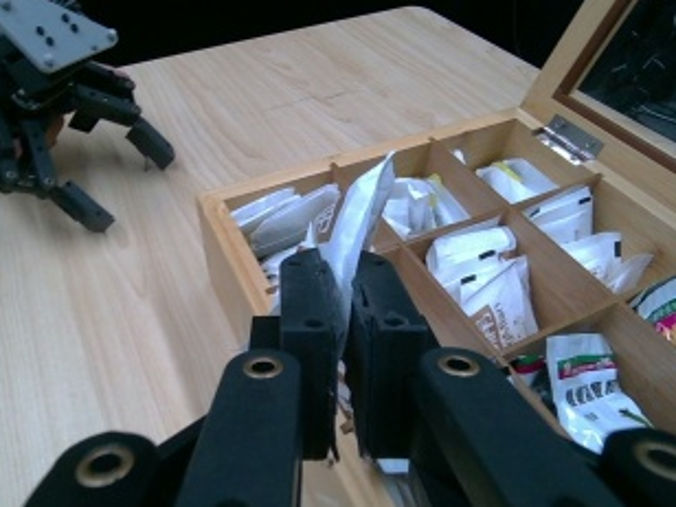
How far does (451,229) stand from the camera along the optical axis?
250mm

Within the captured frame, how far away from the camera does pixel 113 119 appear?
0.350 m

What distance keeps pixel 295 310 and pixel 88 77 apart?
34.0cm

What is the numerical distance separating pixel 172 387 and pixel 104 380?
3.9 cm

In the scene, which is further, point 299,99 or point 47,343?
point 299,99

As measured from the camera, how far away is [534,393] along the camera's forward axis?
0.193 meters

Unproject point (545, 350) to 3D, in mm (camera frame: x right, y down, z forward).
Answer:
(88, 41, 212)

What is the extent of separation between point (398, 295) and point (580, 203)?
23.7 centimetres

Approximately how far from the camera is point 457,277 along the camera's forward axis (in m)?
0.242

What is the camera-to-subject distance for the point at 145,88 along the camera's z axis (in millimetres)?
467

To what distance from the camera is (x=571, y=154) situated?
30.8cm

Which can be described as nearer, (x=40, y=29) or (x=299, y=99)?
(x=40, y=29)

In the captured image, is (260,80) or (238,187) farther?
(260,80)

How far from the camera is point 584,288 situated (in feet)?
0.779

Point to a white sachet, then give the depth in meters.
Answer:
(358,216), 0.114 meters

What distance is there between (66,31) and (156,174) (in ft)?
0.401

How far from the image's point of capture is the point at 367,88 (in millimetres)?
494

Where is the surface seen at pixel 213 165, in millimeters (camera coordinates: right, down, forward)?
(-104, -73, 391)
